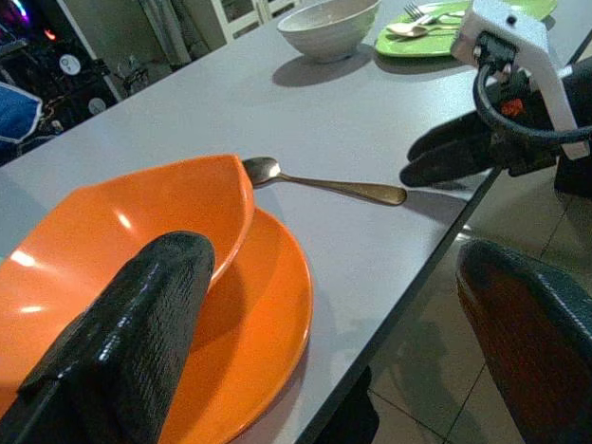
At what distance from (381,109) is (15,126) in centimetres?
70.4

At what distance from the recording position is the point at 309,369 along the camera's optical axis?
0.685 feet

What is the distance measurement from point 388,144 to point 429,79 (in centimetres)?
14.5

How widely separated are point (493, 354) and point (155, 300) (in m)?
0.071

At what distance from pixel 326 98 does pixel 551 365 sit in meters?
0.456

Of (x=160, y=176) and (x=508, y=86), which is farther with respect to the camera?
(x=160, y=176)

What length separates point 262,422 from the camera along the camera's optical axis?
192mm

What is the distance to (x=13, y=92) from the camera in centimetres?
74.9

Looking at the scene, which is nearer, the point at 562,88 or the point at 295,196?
the point at 562,88

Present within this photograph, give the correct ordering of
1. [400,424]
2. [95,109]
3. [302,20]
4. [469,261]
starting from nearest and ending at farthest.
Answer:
[469,261], [302,20], [400,424], [95,109]

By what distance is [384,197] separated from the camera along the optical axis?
299mm

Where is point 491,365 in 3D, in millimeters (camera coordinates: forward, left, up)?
(85, -44, -32)

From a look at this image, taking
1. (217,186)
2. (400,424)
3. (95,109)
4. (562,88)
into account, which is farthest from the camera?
(95,109)

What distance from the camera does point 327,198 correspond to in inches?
12.62

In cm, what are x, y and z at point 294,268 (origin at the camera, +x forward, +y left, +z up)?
(25.1, 0.1, -3.0)

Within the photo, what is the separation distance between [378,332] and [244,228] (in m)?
0.096

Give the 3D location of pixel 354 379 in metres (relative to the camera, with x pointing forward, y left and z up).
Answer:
(0.214, -0.032, -0.087)

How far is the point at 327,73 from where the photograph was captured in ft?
1.790

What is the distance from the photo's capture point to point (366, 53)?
56.6cm

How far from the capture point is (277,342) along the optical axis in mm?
214

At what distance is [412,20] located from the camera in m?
0.589

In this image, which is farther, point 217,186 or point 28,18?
point 28,18

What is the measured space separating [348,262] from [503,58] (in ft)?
0.484
